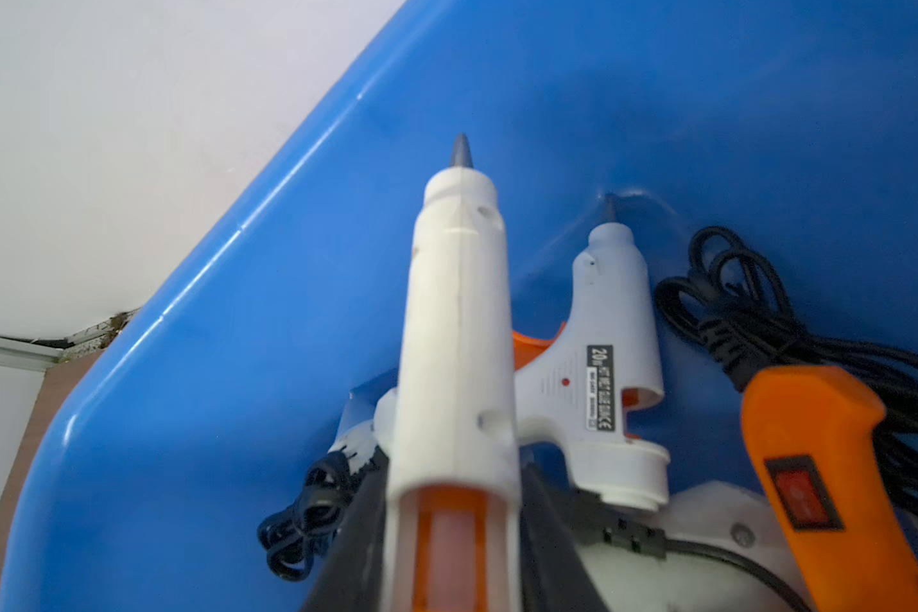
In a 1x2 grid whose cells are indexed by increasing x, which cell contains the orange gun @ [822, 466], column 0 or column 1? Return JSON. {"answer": "column 1"}
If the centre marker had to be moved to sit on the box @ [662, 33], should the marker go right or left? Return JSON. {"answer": "right"}
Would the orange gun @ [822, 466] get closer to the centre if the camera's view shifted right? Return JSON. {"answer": "yes"}
